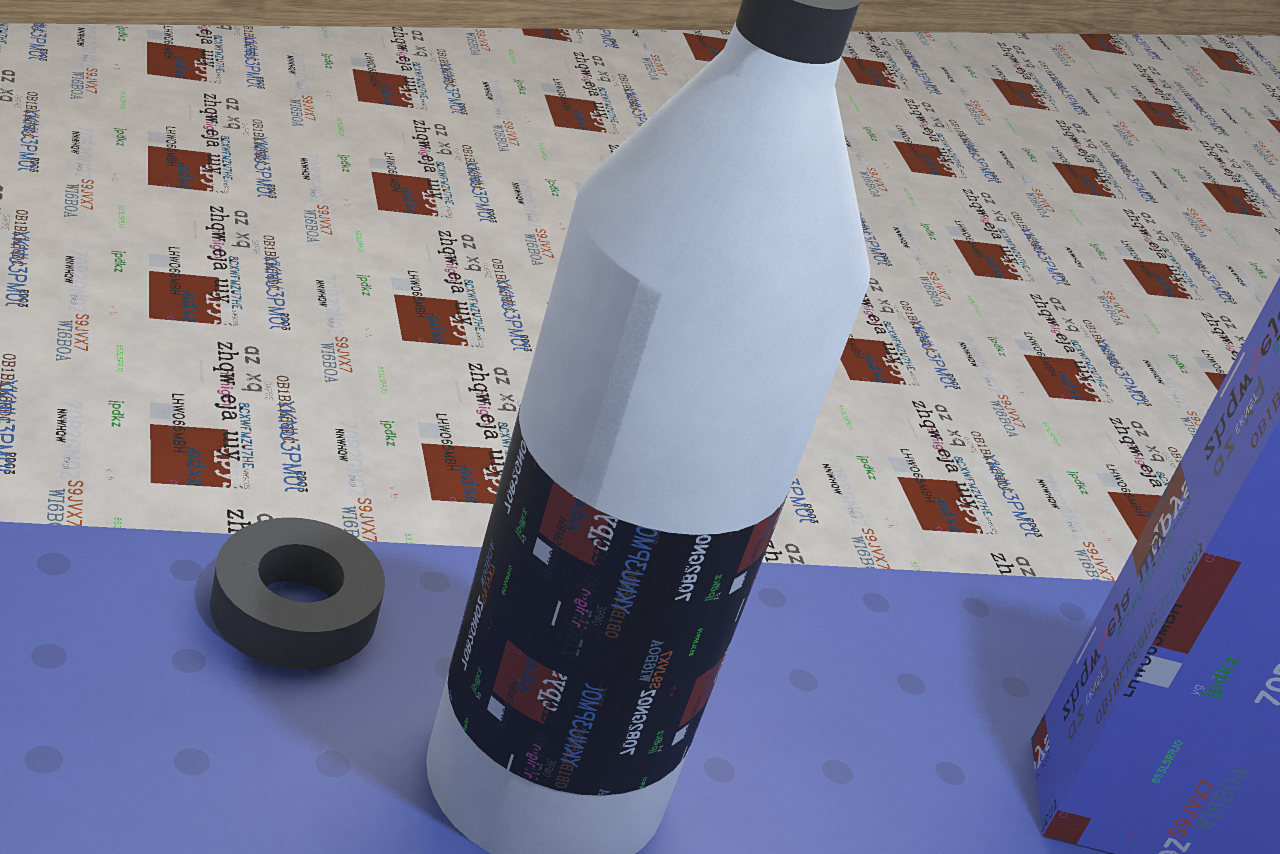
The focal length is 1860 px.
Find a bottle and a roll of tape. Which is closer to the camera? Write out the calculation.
Bottle: at (655, 444), depth ≈ 52.9 cm
Roll of tape: at (290, 621), depth ≈ 67.3 cm
Comparison: 52.9 < 67.3
Closer to the camera: bottle
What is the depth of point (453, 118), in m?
2.970
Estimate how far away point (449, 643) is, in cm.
71.2
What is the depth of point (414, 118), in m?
2.938
